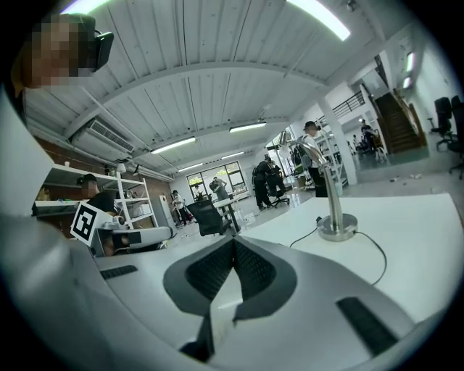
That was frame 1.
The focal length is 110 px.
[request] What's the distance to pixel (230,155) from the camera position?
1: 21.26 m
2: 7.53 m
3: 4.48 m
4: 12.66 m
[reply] 3
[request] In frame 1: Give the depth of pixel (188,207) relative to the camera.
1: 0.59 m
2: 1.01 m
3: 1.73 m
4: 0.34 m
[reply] 3
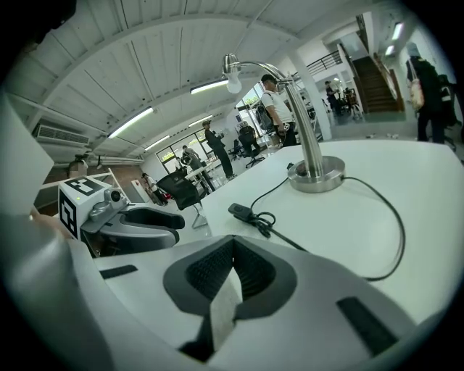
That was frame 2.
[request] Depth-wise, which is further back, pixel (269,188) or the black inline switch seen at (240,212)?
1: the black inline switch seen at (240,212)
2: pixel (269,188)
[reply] 2
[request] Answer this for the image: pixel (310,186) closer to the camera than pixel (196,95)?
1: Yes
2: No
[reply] 1
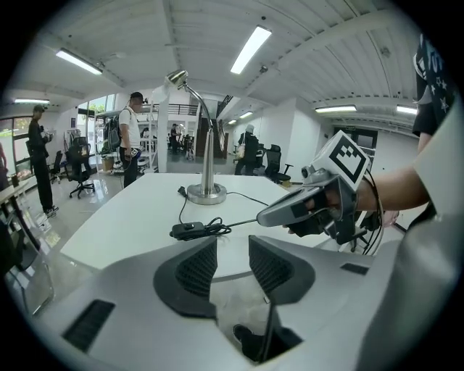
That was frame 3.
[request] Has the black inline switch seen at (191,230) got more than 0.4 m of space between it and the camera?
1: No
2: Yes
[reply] 1
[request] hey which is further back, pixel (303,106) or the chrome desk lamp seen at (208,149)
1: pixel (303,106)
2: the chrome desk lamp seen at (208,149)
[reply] 1
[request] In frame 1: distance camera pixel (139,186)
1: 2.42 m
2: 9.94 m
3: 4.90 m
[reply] 1
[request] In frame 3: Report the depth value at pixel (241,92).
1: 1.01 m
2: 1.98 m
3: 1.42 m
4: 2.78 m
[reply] 4
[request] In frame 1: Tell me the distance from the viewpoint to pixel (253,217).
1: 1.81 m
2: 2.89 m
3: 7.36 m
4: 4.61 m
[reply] 2
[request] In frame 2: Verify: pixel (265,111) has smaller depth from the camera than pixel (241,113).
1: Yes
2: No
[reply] 1
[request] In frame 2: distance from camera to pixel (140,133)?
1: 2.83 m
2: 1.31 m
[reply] 1
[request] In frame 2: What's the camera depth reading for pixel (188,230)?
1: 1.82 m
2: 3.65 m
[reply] 1
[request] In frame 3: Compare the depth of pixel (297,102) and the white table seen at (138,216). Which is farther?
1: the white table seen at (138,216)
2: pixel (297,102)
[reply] 2
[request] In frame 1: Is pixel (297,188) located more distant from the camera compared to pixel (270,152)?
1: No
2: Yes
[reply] 1
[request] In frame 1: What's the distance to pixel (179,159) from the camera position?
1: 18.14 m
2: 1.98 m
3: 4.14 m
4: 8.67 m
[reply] 3
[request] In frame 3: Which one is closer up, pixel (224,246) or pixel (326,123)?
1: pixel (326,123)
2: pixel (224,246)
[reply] 2
